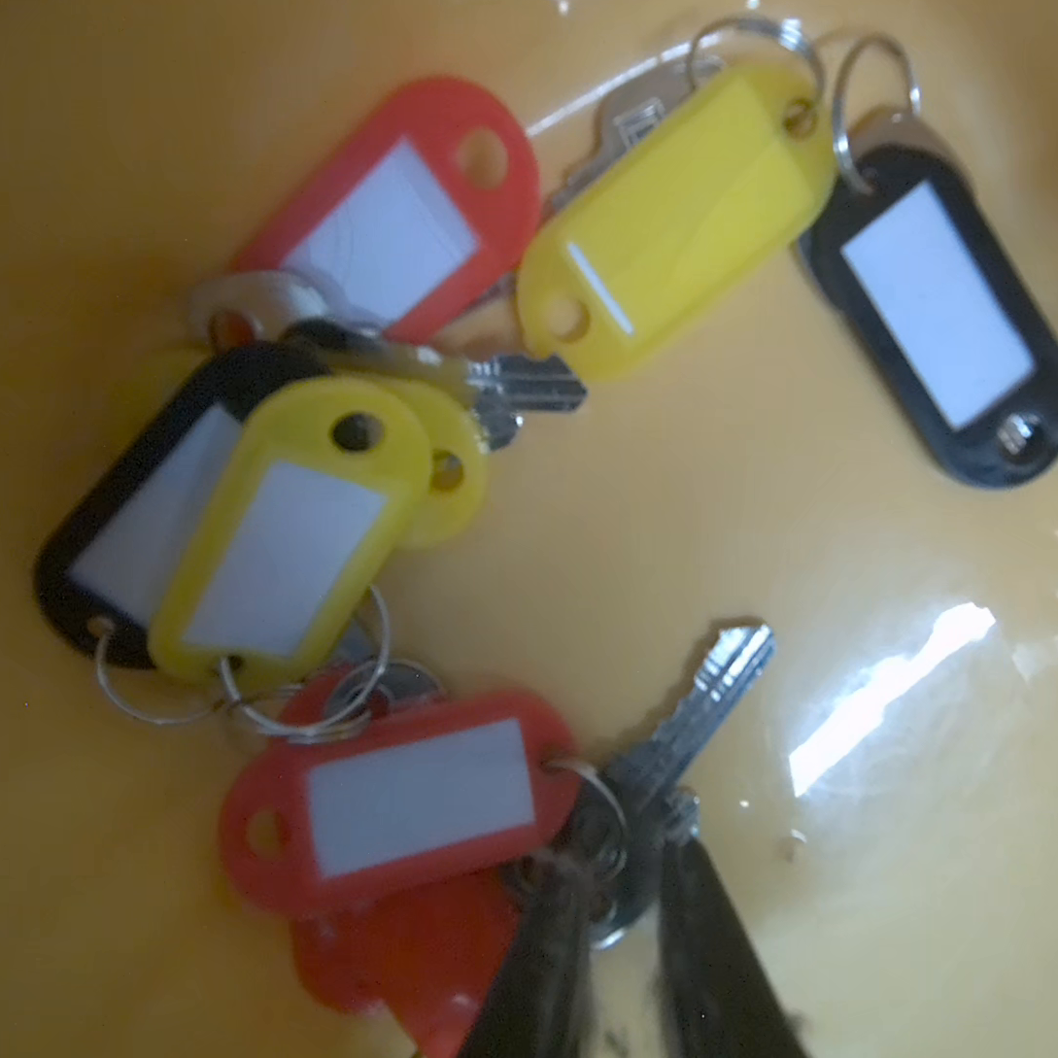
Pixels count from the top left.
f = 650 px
A curtain is lowered over the photo from its top edge. Which of the black-tagged key at (116,545) or the red key tag at (407,224) gets covered first?
A. the black-tagged key
B. the red key tag
B. the red key tag
For someone facing the camera, would it be right to tell them the red key tag at (407,224) is on their right compared to the black-tagged key at (116,545)?
A. yes
B. no
B. no
If this camera image were flipped horizontally twice, which side of the red key tag at (407,224) would the black-tagged key at (116,545) be on: right or left?
A. right
B. left
B. left
